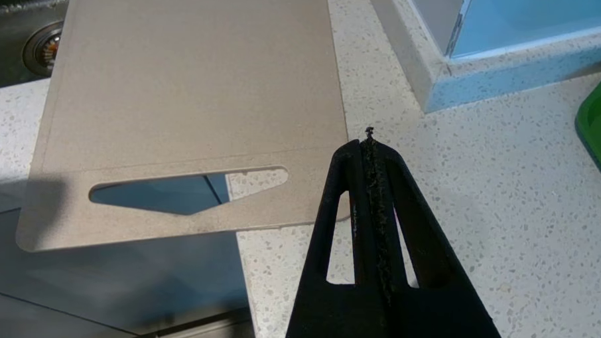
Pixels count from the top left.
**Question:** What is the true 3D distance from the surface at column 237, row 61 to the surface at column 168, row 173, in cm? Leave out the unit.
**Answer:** 10.5

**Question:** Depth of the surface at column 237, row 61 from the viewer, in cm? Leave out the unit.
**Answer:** 34.5

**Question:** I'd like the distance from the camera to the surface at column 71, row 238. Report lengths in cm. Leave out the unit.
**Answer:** 30.1

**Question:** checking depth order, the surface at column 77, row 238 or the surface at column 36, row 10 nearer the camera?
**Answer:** surface at column 77, row 238

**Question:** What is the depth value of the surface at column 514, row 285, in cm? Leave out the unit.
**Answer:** 27.1

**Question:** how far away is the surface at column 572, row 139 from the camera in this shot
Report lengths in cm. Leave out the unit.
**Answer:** 32.1

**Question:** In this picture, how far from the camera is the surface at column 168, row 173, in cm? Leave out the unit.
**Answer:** 30.9

